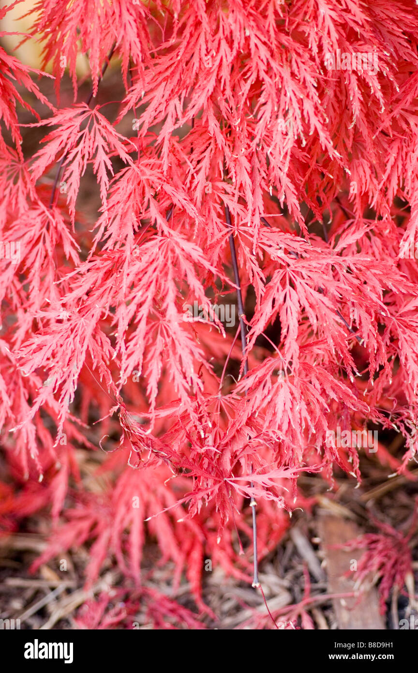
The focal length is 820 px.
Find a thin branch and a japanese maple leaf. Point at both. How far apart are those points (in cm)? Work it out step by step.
Thin branch: pixel (244, 358), depth ≈ 51.9 cm
Japanese maple leaf: pixel (80, 148), depth ≈ 51.6 cm
Difference across the image ≈ 16.8 cm
Depth difference = 51.9 − 51.6 = 0.3 cm
Distance = √(difference across the image² + depth difference²) = √(16.8² + 0.3²) = 16.8 cm
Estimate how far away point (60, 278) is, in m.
0.584
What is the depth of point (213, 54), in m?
0.488
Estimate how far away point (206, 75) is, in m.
0.492
